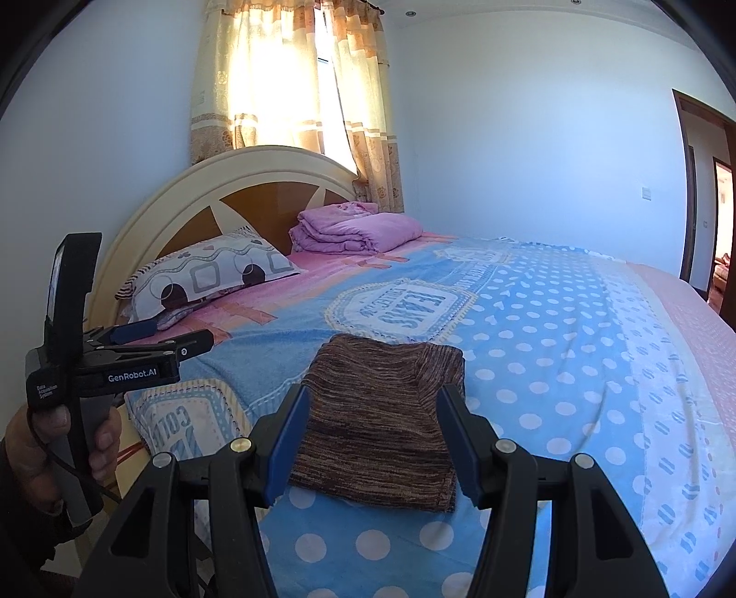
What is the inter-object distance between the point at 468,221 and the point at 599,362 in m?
2.125

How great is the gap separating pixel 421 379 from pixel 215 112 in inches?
49.70

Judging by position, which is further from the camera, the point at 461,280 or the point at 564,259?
the point at 564,259

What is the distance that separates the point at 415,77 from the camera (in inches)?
74.15

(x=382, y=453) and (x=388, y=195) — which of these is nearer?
(x=382, y=453)

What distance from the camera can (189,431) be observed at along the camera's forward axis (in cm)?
29.5

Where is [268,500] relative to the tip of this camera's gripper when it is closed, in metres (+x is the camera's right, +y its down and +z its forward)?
(-0.031, 0.016, -0.064)

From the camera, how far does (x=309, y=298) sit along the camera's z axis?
27.89 inches

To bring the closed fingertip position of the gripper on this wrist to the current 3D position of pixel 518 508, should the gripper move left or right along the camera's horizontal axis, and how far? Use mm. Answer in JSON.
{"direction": "right", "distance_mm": 36}

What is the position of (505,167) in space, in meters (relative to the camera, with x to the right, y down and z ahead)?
(1.083, -1.209, 1.861)

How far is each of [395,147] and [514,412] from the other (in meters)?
2.033

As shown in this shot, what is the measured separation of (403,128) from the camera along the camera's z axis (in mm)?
1981

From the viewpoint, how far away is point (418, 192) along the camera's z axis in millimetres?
2380

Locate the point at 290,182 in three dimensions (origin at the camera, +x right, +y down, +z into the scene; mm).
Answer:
(-389, -648, 1216)

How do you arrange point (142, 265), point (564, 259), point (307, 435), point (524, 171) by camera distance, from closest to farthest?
1. point (307, 435)
2. point (142, 265)
3. point (564, 259)
4. point (524, 171)

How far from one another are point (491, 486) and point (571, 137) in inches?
97.44

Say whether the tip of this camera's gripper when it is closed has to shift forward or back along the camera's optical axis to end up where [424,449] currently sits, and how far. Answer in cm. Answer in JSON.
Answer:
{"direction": "forward", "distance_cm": 12.0}

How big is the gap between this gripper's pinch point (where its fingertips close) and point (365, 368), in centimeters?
24.7

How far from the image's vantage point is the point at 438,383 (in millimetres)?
340

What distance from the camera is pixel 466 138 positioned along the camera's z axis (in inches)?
76.11

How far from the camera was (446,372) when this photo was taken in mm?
360

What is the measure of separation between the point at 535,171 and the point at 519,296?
5.885 feet

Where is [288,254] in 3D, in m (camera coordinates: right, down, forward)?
(-0.402, -0.304, 1.316)

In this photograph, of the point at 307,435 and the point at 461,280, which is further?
the point at 461,280

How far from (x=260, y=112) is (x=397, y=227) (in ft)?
2.941

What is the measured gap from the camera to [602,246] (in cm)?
160.4

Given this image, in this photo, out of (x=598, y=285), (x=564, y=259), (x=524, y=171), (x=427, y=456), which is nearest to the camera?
(x=427, y=456)
